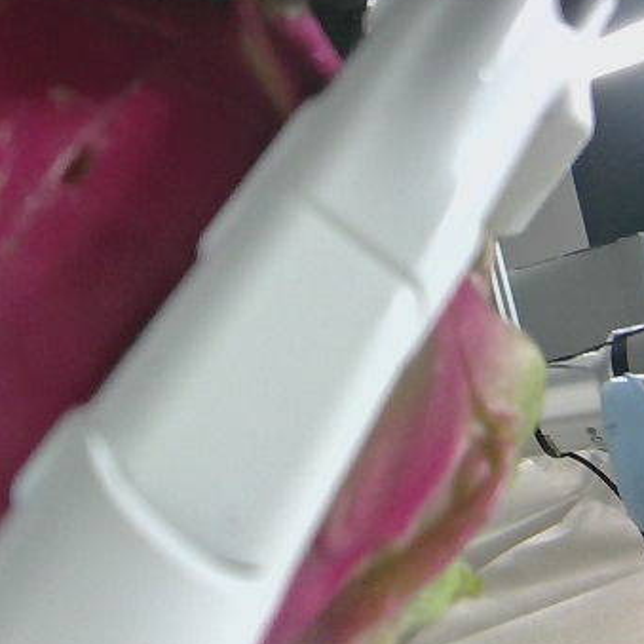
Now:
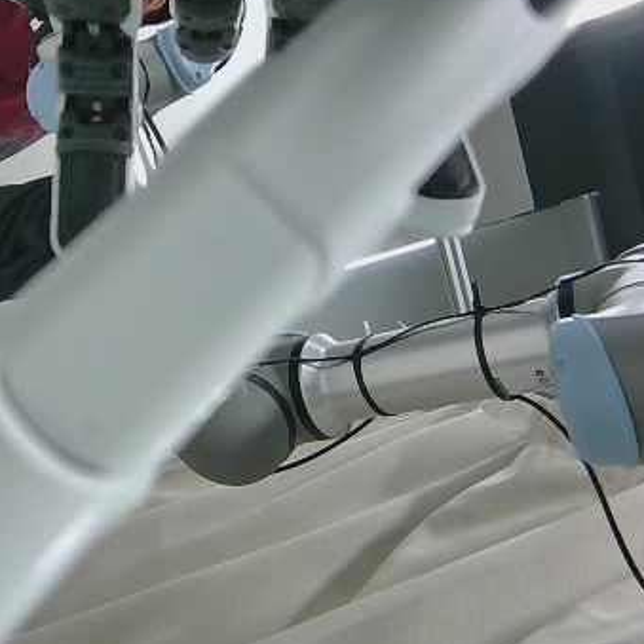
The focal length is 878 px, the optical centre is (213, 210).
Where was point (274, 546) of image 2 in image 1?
hidden
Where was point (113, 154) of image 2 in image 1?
moved
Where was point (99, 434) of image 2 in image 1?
moved
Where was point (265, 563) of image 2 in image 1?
hidden
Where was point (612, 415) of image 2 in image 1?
out of view
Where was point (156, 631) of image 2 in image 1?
out of view
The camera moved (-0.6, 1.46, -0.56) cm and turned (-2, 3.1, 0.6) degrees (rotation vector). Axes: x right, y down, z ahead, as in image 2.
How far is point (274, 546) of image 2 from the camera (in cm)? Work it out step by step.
In image 1: hidden, so can't triangulate
Depth ≈ 106.9 cm
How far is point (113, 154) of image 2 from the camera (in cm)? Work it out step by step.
In image 1: it moved, so can't triangulate
Depth ≈ 20.4 cm
